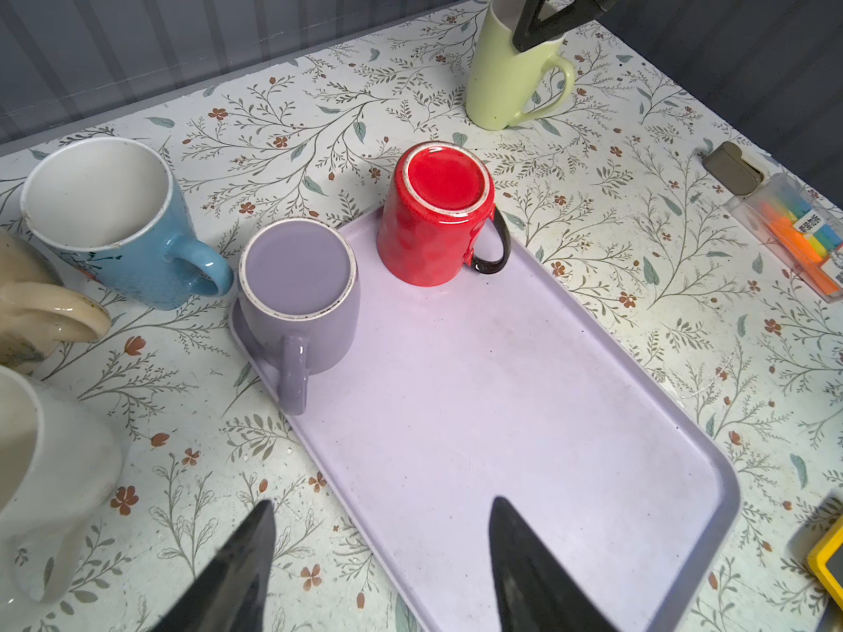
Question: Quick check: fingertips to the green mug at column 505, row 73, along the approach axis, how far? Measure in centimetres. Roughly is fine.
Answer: The approach-axis offset between the TCP and the green mug at column 505, row 73 is 37 centimetres.

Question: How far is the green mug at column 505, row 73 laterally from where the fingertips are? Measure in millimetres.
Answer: Lining my fingers up with the green mug at column 505, row 73 takes a sideways move of 134 millimetres right.

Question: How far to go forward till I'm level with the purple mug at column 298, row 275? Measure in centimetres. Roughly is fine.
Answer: The forward distance from the fingertips along the gripper's pointing direction to the purple mug at column 298, row 275 is 15 centimetres.

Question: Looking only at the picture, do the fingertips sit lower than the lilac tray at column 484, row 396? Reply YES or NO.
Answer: YES.

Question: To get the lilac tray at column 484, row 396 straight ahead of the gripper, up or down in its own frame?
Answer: In the gripper's own frame, pointing straight at the lilac tray at column 484, row 396 requires the gripper to move down.

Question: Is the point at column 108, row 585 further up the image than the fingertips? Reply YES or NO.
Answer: NO.

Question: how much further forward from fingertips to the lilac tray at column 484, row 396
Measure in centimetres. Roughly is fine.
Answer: The remaining forward travel before the fingers are even with the lilac tray at column 484, row 396 is 18 centimetres.

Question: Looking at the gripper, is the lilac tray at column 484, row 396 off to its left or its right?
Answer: In the photo, the lilac tray at column 484, row 396 is found to the right of the gripper.

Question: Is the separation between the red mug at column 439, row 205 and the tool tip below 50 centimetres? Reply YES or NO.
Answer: YES.

